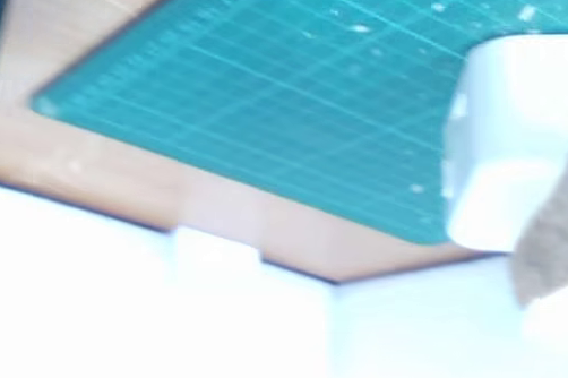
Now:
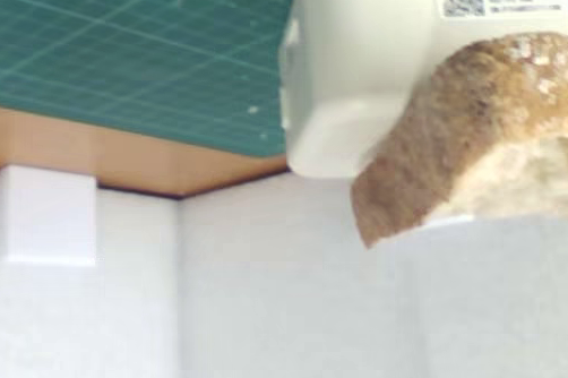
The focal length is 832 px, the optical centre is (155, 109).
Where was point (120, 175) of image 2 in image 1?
[281, 252]
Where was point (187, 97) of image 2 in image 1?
[354, 169]
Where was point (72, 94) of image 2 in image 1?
[249, 155]
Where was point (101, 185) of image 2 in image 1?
[263, 258]
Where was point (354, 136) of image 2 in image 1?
[515, 206]
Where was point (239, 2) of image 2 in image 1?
[411, 75]
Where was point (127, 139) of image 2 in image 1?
[292, 210]
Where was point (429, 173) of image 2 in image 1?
out of view
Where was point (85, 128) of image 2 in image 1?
[255, 193]
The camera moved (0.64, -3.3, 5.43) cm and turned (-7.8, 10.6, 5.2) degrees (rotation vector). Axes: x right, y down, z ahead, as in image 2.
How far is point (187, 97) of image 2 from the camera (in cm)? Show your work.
Match in image 1: (354, 169)
Lens distortion: small
With the camera's turn undone = (354, 169) rotated by (7.8, -10.6, -5.2) degrees = (196, 44)
Shift in y = 44 - 97 = -53 px
Pixels from centre = 44 - 109 = -65 px
Depth = (focal length × move down - pixels from centre × move ahead) / shift = (832 × (-3.3) - (-65) × 5.43) / (-53) = (-2745.6 - (-352.95)) / (-53) = -2392.65 / (-53) = 45.1 cm
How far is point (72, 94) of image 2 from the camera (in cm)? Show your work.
Match in image 1: (249, 155)
Lens distortion: small
With the camera's turn undone = (249, 155) rotated by (7.8, -10.6, -5.2) degrees = (93, 40)
Shift in y = 40 - 94 = -54 px
Pixels from centre = 40 - 109 = -69 px
Depth = (focal length × move down - pixels from centre × move ahead) / shift = (832 × (-3.3) - (-69) × 5.43) / (-54) = (-2745.6 - (-374.67)) / (-54) = -2370.93 / (-54) = 43.9 cm
